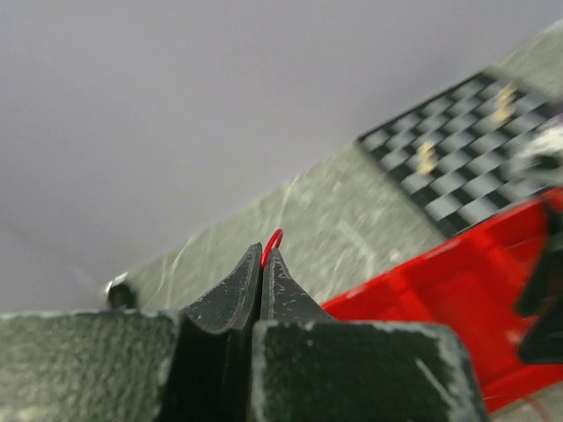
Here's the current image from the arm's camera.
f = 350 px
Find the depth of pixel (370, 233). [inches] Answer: 23.5
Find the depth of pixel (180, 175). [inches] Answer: 25.8
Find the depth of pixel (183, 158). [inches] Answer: 25.1
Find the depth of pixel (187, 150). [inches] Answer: 24.8
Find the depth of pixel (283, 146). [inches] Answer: 27.5
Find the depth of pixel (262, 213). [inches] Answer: 28.3
